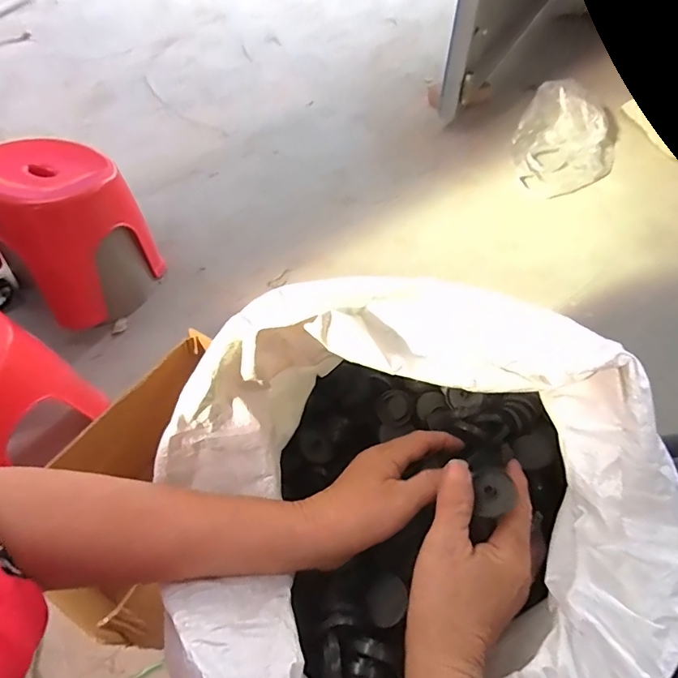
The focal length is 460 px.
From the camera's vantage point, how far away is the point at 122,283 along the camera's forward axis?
1114 mm

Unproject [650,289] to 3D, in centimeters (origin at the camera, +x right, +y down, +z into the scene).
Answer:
(78.6, -12.4, 116.9)

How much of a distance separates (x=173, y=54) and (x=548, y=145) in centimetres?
146.9

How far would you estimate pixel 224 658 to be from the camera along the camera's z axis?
0.869ft

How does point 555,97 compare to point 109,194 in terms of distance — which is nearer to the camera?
point 109,194

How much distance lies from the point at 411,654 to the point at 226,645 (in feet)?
0.350

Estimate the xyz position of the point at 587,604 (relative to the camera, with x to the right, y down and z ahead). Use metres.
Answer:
(0.135, 0.144, 0.251)

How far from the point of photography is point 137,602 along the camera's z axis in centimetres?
56.2

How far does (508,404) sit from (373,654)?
0.750ft

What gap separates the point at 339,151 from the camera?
5.374 feet

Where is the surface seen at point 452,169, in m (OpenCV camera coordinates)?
(0.363, -0.539, 1.475)

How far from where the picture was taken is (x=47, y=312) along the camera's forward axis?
3.693 feet

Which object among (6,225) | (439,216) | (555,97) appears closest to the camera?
(6,225)

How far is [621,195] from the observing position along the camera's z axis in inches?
56.07

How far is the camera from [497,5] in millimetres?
1677

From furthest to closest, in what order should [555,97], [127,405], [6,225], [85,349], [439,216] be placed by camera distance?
[555,97], [439,216], [85,349], [6,225], [127,405]

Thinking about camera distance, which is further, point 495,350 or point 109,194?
point 109,194

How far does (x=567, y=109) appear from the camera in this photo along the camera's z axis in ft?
5.039

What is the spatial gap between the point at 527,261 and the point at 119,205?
3.339 ft

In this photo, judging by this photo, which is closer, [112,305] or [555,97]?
[112,305]

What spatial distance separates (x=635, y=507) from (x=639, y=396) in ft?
0.214

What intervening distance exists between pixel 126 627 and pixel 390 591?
42.8 cm

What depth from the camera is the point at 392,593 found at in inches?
12.19
